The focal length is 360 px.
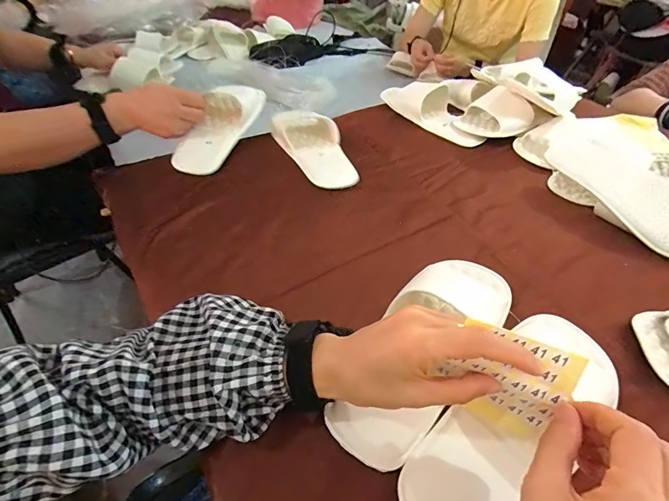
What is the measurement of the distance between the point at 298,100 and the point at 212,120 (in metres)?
0.366

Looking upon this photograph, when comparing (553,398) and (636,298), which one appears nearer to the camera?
(553,398)

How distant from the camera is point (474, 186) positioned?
1.891ft

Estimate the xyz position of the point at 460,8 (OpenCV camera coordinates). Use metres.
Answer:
(0.414, -0.800, 1.187)

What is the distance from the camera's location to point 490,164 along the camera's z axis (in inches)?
24.43

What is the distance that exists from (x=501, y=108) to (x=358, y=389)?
60.5cm

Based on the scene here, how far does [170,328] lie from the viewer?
0.325m

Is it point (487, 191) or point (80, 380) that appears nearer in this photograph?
point (80, 380)

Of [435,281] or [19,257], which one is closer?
[435,281]

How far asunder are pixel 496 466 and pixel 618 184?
1.565ft

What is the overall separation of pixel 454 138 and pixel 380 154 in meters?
0.158

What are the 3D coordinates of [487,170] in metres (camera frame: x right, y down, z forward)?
(0.260, -0.136, 0.611)

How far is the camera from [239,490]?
293 millimetres

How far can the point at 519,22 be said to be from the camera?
3.605 ft

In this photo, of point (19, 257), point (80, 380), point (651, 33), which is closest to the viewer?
point (80, 380)

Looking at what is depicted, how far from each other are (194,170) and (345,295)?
0.307 m

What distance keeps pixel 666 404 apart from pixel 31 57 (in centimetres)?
130.8

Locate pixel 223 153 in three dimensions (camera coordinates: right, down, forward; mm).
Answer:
(-173, -152, 562)

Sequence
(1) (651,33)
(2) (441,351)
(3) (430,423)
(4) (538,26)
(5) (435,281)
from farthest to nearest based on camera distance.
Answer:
(1) (651,33) → (4) (538,26) → (5) (435,281) → (3) (430,423) → (2) (441,351)

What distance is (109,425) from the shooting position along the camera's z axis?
0.894 feet

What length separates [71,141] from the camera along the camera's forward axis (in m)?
0.507

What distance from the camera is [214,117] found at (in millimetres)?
614

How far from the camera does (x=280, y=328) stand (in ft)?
1.001
